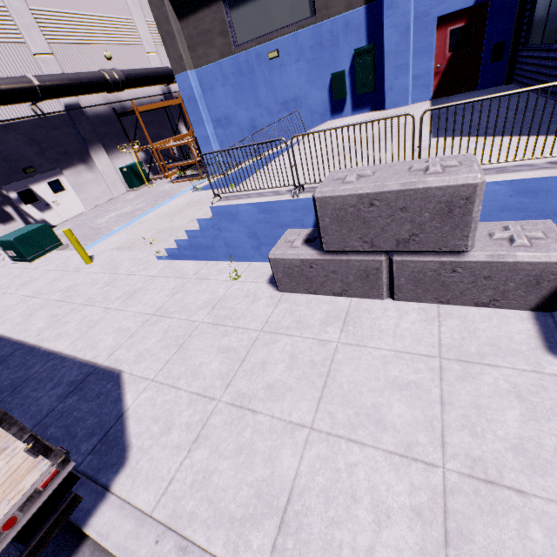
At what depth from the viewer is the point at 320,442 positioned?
2895 millimetres

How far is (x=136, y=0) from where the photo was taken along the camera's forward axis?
62.1 ft

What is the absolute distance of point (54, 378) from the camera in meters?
4.71

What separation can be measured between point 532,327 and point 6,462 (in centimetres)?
556

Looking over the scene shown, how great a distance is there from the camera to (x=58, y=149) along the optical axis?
15508mm

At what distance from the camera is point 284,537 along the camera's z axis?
7.70ft

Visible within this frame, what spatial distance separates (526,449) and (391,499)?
128 cm

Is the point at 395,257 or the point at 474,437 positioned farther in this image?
the point at 395,257

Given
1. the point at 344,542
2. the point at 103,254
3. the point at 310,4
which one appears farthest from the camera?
the point at 310,4

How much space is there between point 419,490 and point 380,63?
549 inches

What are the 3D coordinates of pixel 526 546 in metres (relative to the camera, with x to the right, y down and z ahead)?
(1.78, 1.92, 2.00)

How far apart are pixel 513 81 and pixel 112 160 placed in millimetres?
20836

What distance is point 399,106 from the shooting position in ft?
37.3

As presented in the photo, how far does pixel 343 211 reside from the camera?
12.5ft

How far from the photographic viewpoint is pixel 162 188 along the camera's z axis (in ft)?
56.7

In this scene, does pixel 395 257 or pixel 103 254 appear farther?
pixel 103 254

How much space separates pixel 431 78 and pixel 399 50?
1.61 metres

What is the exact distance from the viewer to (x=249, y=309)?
16.5 feet

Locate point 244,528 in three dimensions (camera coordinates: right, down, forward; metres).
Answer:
(-0.30, 2.21, 2.46)

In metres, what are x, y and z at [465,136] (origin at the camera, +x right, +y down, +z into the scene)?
(3.92, -2.99, 5.86)

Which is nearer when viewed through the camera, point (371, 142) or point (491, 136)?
point (491, 136)

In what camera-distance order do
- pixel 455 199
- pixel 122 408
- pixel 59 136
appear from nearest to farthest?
pixel 455 199 < pixel 122 408 < pixel 59 136

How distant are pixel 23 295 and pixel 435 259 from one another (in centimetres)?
1037
